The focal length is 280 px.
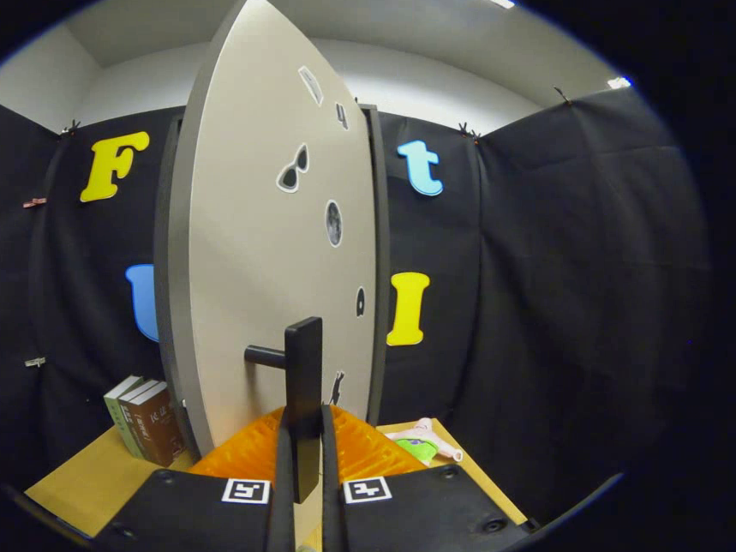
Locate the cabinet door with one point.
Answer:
(260, 249)

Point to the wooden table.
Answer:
(84,485)

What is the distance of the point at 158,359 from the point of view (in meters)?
0.600

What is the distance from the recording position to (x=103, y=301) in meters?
0.542

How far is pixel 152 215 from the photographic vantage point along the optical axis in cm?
58.1

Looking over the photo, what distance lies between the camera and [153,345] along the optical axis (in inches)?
23.63
